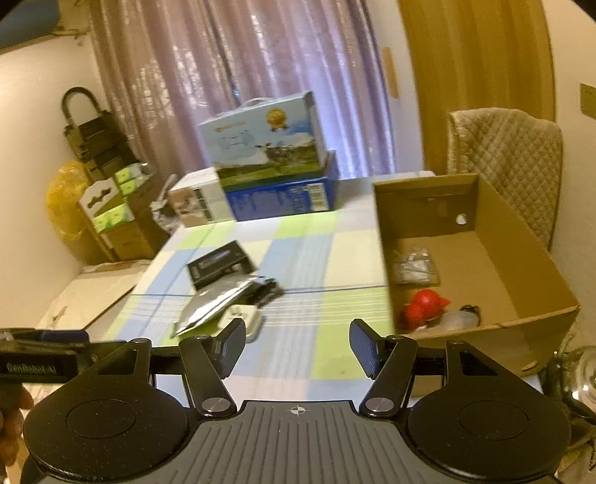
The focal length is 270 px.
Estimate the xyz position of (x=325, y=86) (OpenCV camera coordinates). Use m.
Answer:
(0.163, -0.961, 1.346)

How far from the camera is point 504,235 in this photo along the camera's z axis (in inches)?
13.93

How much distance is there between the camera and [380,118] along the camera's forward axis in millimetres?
1380

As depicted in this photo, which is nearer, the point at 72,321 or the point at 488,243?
the point at 488,243

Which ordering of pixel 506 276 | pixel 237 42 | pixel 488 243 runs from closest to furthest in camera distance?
pixel 506 276, pixel 488 243, pixel 237 42

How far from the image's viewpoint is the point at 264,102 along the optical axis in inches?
22.94

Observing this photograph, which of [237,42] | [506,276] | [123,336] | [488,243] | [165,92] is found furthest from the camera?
[165,92]

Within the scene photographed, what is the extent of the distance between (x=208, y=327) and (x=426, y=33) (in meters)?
0.886

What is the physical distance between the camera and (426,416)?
0.165 ft

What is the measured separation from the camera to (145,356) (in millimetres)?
74

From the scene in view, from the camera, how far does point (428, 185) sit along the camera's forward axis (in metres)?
0.455

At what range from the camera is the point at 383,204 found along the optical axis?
1.631ft

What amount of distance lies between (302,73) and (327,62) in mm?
166

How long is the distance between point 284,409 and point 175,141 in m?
2.039

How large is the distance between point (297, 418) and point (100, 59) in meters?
2.495

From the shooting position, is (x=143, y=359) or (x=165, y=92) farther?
(x=165, y=92)

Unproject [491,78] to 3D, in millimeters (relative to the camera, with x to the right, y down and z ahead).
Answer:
(556, -512, 523)

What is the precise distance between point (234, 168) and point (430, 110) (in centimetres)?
56.5

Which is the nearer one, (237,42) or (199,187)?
(199,187)

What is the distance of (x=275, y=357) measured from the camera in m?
0.397

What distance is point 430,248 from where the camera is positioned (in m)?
0.494

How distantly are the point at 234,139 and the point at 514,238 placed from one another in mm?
619

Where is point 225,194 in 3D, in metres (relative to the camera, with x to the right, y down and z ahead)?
(-0.193, -0.172, 0.728)
